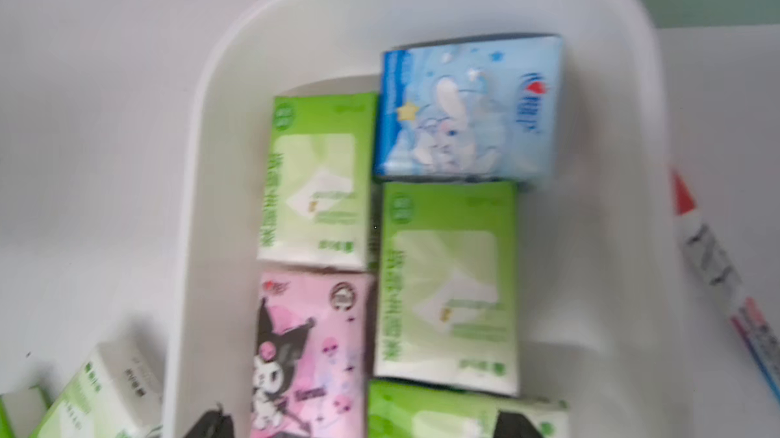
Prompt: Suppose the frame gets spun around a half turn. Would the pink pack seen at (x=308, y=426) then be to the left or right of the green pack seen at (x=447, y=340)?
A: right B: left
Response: A

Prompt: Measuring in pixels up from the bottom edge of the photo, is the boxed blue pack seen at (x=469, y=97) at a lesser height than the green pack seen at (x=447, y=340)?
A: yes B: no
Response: B

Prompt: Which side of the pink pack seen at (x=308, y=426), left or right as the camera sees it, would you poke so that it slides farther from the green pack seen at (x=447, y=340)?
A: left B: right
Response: B

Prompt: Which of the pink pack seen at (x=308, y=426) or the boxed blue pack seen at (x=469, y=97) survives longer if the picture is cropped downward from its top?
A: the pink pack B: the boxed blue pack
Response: A

